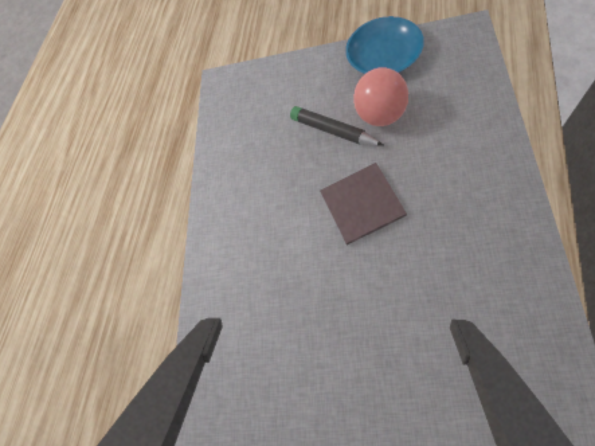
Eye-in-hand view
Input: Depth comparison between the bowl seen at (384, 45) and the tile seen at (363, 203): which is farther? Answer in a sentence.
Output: Between the bowl seen at (384, 45) and the tile seen at (363, 203), the one lying at greater depth is the bowl.
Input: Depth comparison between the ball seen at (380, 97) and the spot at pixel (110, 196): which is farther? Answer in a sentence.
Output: Between the ball seen at (380, 97) and the spot at pixel (110, 196), the one lying at greater depth is the spot at pixel (110, 196).
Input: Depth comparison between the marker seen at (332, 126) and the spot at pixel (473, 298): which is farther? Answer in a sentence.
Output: Between the marker seen at (332, 126) and the spot at pixel (473, 298), the one lying at greater depth is the marker seen at (332, 126).
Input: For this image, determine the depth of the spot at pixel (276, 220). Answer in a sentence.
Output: The spot at pixel (276, 220) appears at a camera distance of 0.370 m.
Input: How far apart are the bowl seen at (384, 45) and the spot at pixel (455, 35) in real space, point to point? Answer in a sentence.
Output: The bowl seen at (384, 45) and the spot at pixel (455, 35) are 0.083 m apart.
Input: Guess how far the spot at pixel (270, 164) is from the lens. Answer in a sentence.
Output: Seen from the camera, the spot at pixel (270, 164) lies at a depth of 0.399 m.
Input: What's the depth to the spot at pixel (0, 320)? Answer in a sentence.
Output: The spot at pixel (0, 320) is at a depth of 0.423 m.
